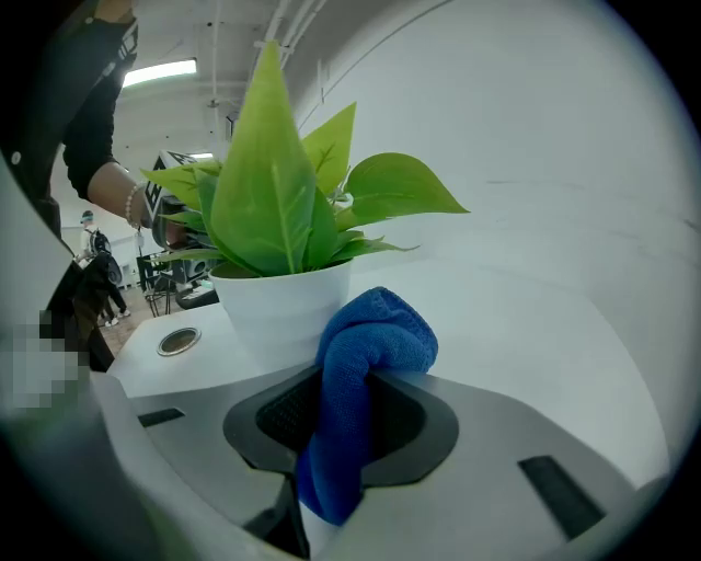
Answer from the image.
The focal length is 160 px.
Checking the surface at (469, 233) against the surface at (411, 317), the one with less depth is the surface at (411, 317).
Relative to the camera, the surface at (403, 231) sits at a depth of 30.2 inches.
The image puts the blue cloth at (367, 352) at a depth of 3.2 inches.
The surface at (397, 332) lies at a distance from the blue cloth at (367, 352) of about 0.8 inches.
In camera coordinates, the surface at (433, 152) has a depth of 21.2 inches.
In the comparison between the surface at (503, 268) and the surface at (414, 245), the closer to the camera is the surface at (503, 268).
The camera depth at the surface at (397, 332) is 3.4 inches.
